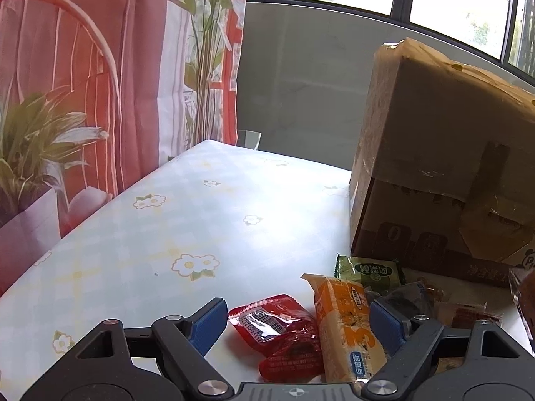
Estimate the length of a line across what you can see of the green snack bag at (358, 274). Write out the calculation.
Actual size ≈ 6.8 cm
Edge pixels: (334, 271), (402, 280)
Size in pixels = sqrt((402 - 334)^2 + (280 - 271)^2) = 69 px
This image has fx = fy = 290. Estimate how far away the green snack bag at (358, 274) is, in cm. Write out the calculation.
Distance from the camera = focal length * actual size / size in pixels = 290 * 6.8 / 69 = 28.6 cm
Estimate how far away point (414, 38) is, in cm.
114.4
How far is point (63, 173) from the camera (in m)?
0.267
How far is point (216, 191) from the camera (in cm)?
39.3
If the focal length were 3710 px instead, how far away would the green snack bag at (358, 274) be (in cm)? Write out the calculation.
Distance from the camera = focal length * actual size / size in pixels = 3710 * 6.8 / 69 = 365.6 cm
